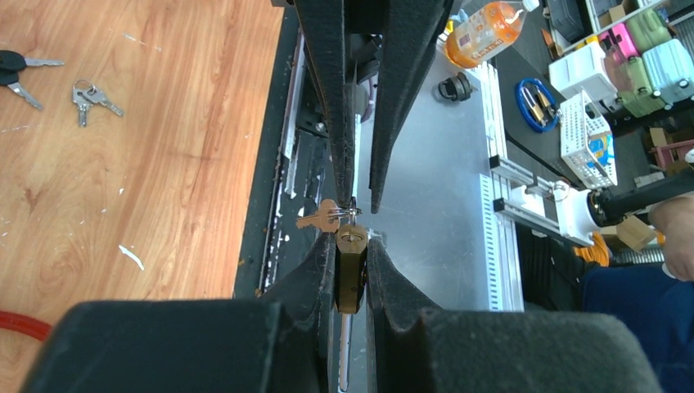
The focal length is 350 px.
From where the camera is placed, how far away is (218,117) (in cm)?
45.9

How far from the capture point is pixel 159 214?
15.27 inches

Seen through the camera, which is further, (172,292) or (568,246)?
(568,246)

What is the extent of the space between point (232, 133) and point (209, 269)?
17.8 centimetres

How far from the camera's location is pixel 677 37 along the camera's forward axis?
324.1 cm

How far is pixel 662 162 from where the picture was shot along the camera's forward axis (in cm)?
436.3

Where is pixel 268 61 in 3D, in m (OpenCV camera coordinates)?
(-0.127, -0.208, 0.531)

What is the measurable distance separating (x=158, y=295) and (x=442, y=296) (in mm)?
444

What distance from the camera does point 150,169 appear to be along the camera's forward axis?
39.5cm

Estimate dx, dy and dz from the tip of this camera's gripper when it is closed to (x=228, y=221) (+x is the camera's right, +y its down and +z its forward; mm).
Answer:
(-152, 8, 283)

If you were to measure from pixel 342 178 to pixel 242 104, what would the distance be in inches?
16.12

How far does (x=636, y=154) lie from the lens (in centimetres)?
432.4

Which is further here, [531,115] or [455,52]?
[531,115]

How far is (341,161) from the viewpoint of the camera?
0.123 m

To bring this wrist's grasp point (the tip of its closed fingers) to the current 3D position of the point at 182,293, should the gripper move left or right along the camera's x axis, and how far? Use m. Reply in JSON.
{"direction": "left", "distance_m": 0.184}

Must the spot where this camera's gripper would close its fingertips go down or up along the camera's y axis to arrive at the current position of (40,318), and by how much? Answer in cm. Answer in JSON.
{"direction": "down", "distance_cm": 8.6}

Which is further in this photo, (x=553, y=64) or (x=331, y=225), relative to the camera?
(x=553, y=64)

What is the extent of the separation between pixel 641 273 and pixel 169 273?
1048 millimetres

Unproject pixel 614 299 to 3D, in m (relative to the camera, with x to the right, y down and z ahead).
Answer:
(0.645, 0.245, 0.863)

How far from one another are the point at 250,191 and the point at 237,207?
1.16 inches

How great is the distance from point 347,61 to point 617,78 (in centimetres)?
417.0

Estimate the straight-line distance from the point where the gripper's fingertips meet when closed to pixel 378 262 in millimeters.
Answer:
40

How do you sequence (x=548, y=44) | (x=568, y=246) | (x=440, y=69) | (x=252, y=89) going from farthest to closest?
(x=548, y=44) > (x=568, y=246) > (x=440, y=69) > (x=252, y=89)

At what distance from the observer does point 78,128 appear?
363mm

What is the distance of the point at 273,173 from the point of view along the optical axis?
19.40 inches

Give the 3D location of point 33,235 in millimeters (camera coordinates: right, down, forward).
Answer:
(-294, 32, 320)

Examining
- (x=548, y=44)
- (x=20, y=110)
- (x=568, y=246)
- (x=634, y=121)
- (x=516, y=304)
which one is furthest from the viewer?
(x=548, y=44)
